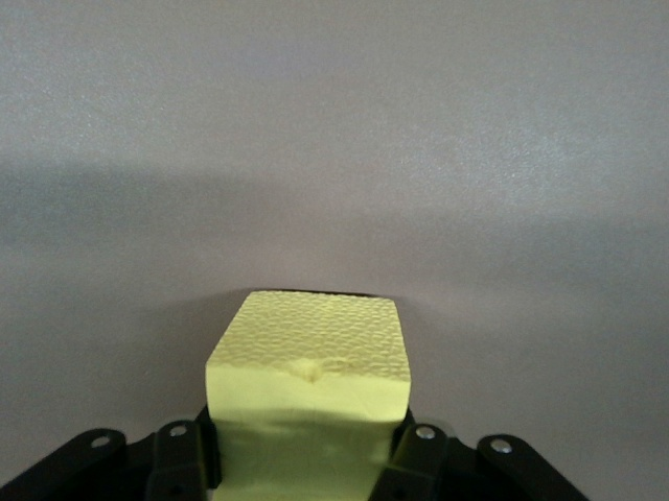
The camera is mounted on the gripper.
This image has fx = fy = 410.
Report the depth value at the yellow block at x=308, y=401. about 116 millimetres
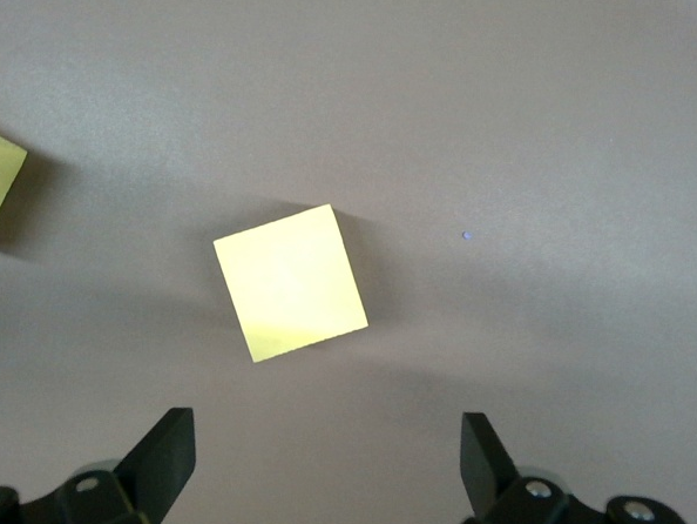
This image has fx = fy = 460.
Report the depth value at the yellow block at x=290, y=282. about 223 millimetres
